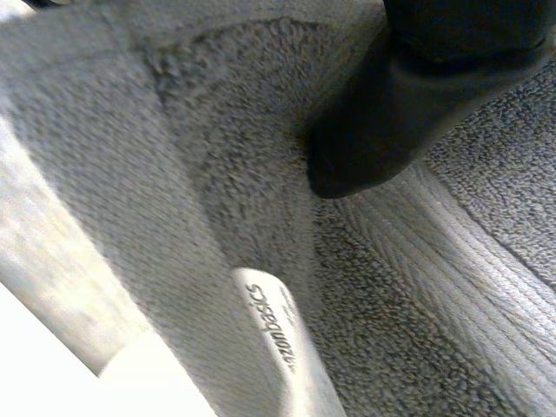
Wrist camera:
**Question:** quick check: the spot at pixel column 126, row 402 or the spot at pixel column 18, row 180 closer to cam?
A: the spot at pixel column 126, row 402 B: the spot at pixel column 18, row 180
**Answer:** A: the spot at pixel column 126, row 402

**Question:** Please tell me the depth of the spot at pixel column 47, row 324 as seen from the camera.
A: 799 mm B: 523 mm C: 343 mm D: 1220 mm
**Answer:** B: 523 mm

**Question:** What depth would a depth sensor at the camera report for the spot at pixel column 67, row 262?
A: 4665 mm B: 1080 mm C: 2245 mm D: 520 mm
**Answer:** D: 520 mm

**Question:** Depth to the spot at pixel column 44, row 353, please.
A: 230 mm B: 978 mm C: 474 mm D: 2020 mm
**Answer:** C: 474 mm

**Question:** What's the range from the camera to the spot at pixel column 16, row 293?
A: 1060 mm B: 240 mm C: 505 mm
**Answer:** C: 505 mm

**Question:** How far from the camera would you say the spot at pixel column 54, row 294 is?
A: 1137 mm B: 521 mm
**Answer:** B: 521 mm

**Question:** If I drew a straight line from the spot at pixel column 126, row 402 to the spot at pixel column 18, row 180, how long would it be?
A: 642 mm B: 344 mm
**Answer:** B: 344 mm

